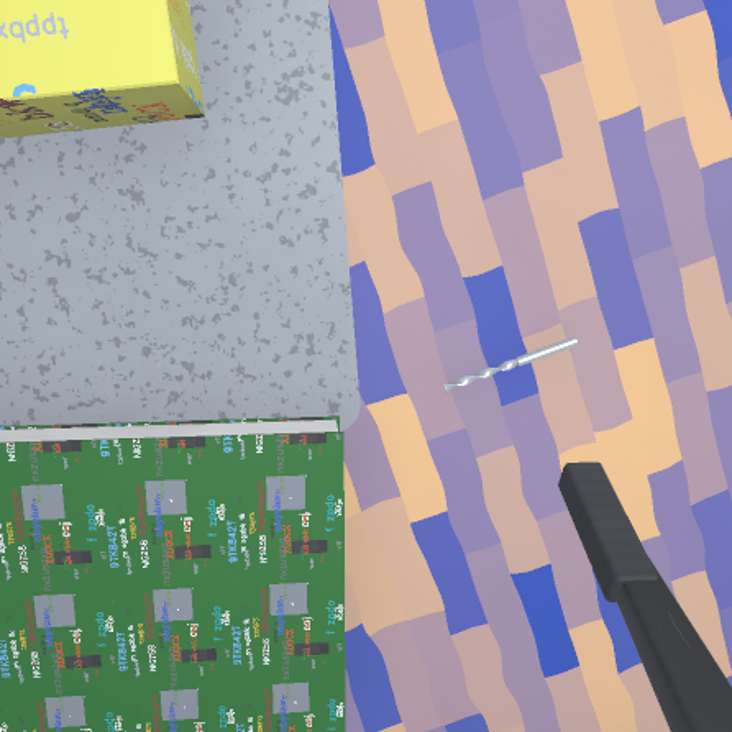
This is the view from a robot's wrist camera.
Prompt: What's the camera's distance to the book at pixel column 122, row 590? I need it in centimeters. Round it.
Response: Looks like 27 centimeters.

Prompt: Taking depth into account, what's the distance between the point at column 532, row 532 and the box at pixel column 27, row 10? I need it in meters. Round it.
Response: It's about 0.31 meters.

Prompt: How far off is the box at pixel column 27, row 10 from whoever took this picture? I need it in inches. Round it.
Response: Roughly 7 inches from the viewpoint.

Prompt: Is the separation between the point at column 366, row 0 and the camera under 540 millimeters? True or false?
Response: True.

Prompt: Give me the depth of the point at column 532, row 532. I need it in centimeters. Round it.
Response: Its depth is about 32 centimeters.

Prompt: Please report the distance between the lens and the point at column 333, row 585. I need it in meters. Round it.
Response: Roughly 0.28 meters from the viewpoint.

